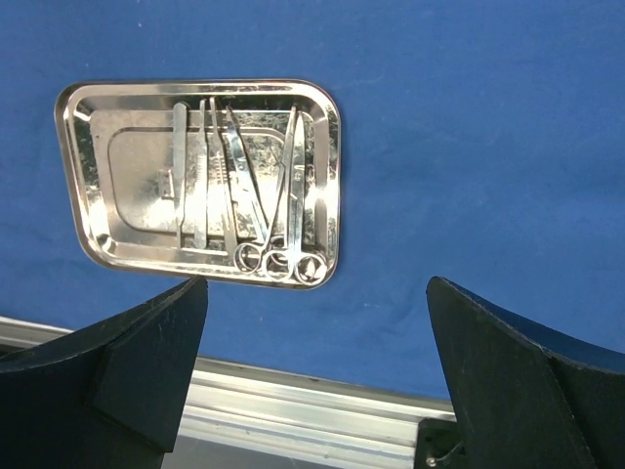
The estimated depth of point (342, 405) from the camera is 0.369 m.
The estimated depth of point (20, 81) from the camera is 0.328 m.
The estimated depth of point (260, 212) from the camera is 0.318 m.
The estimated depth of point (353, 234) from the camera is 0.307 m.
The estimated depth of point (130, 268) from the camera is 0.363 m.
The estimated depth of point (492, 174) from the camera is 0.269 m.
